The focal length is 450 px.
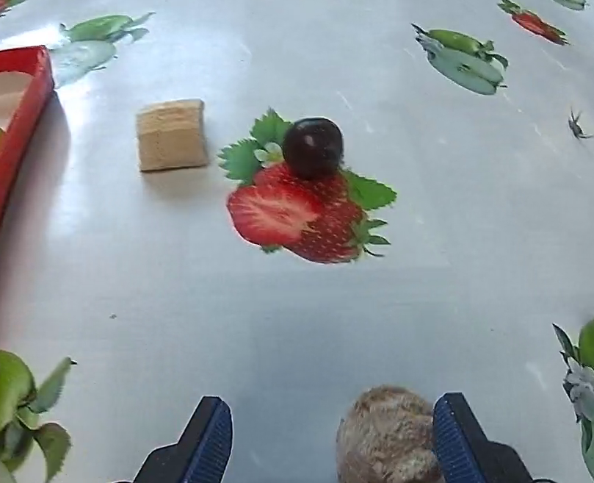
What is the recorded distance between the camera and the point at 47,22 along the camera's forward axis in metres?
0.283

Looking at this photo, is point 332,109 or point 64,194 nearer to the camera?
point 64,194

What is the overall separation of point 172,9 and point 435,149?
0.215m

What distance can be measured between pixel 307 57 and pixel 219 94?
0.067 m

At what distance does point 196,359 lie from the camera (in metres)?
0.148

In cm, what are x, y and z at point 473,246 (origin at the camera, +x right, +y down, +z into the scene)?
(7.9, 0.1, 19.1)

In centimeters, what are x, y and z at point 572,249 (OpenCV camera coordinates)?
(13.9, 0.1, 20.0)

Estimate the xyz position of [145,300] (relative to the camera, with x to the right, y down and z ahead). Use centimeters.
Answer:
(-5.6, 2.1, 15.9)

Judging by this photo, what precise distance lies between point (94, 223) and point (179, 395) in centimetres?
8.3

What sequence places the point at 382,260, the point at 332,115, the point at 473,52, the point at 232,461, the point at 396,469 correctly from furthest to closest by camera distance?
the point at 473,52 → the point at 332,115 → the point at 382,260 → the point at 232,461 → the point at 396,469

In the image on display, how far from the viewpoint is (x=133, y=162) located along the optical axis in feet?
0.653

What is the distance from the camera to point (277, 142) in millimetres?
215

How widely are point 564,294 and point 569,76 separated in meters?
0.245

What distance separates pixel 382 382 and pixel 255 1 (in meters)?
0.289

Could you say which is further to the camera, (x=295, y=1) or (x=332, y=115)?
(x=295, y=1)

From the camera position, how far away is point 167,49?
0.850ft

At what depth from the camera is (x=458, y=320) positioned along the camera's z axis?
168 millimetres

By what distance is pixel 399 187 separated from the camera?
206mm

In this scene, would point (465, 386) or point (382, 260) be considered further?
point (382, 260)

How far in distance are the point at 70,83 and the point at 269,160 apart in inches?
5.42

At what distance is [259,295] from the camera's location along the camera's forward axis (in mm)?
166

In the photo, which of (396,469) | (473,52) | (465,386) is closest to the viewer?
(396,469)

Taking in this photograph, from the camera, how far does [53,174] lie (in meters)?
0.191
